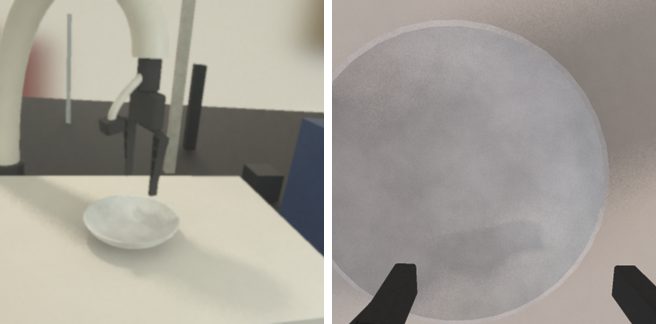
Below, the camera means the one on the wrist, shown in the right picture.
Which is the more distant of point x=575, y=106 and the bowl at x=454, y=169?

the bowl at x=454, y=169

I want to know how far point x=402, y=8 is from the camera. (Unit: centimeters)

18.9 cm

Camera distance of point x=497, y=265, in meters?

0.203 m

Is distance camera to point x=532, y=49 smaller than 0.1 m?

no

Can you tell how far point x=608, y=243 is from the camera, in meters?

0.219 m

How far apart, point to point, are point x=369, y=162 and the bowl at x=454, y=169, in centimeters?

5.8 cm

